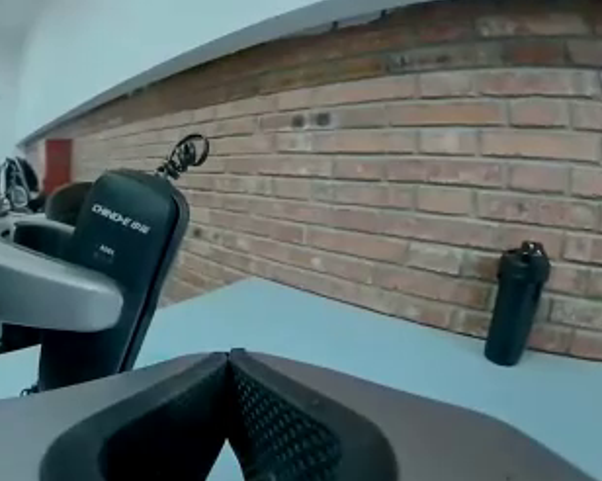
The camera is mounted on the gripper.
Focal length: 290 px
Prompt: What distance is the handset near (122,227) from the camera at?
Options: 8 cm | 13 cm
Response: 13 cm

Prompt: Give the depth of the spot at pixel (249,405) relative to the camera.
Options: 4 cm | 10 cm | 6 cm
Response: 10 cm

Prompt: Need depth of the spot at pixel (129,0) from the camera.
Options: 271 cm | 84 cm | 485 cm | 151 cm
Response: 84 cm

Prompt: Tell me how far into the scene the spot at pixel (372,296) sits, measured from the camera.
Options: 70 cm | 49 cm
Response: 70 cm

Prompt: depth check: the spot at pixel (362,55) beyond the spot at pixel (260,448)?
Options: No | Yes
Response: Yes

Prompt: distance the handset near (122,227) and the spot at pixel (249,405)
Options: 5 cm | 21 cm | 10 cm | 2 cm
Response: 10 cm

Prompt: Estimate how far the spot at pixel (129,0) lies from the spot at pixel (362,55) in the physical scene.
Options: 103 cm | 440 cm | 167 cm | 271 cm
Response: 103 cm

